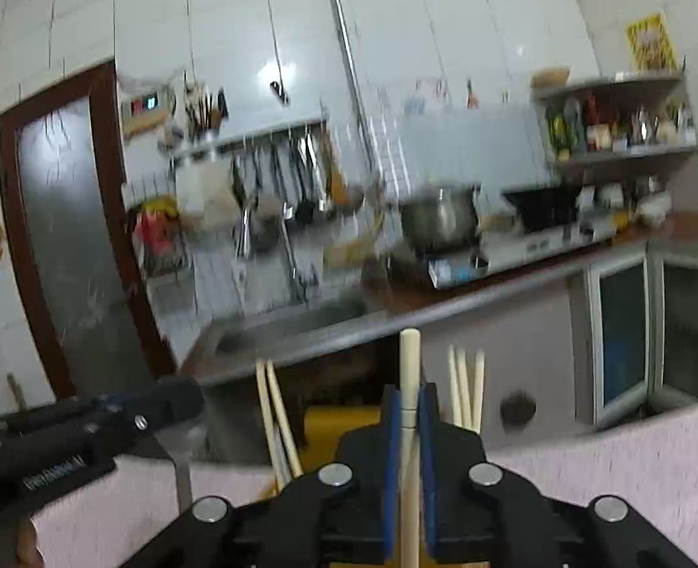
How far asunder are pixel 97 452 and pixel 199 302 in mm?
1435

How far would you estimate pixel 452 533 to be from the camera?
65 mm

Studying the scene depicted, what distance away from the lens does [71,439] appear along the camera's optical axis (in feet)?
0.369

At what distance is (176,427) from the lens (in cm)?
18.4

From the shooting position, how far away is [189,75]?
1337 millimetres

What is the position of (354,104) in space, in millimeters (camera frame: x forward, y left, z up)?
(1460, -7, 687)

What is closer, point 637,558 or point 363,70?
point 637,558

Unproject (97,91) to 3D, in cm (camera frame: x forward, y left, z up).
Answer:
(127.6, 103.8, 75.5)

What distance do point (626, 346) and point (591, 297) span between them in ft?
0.961

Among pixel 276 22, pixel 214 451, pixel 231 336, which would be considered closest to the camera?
pixel 214 451

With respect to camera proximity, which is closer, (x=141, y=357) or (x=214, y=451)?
(x=214, y=451)

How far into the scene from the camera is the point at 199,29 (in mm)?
1311

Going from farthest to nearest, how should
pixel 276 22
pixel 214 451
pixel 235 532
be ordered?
1. pixel 276 22
2. pixel 214 451
3. pixel 235 532

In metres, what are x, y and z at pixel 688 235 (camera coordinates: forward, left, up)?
(1.023, -1.138, 0.174)

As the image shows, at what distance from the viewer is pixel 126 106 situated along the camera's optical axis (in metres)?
1.274

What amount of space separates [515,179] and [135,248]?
1.581m

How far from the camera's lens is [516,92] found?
157.3 centimetres

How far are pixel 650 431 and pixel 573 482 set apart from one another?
11.7 cm

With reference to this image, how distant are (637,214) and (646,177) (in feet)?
0.952

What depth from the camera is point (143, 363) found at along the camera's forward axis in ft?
4.867

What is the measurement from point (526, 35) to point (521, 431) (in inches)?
68.32

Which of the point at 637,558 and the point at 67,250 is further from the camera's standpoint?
the point at 67,250

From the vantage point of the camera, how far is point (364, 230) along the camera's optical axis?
151.6 centimetres
